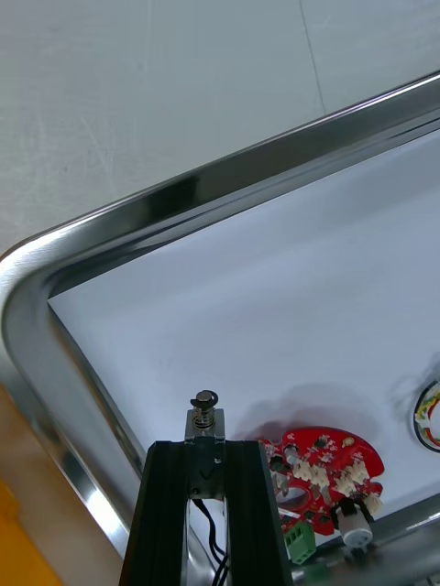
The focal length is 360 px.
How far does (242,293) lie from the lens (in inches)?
6.60

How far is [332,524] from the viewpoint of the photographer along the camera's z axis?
209 millimetres

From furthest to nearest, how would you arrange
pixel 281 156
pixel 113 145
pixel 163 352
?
pixel 163 352, pixel 113 145, pixel 281 156

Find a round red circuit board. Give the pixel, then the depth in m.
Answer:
(321, 467), 0.188 m

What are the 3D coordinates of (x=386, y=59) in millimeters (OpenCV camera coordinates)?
(72, -92, 146)

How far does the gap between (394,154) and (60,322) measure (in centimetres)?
16.5

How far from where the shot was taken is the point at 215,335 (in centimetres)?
17.2

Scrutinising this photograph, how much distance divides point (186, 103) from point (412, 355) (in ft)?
0.545

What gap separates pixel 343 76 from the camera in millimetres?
146

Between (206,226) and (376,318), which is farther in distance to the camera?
(376,318)

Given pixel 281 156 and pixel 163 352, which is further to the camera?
pixel 163 352

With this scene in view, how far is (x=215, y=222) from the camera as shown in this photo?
0.512 ft

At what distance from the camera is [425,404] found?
19.7 centimetres

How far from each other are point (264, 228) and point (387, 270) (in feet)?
0.212

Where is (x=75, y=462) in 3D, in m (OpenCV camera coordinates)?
(-0.058, 0.077, 0.154)

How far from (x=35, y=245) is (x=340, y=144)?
0.364 feet

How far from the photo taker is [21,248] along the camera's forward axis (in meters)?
0.123

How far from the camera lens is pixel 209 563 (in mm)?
214
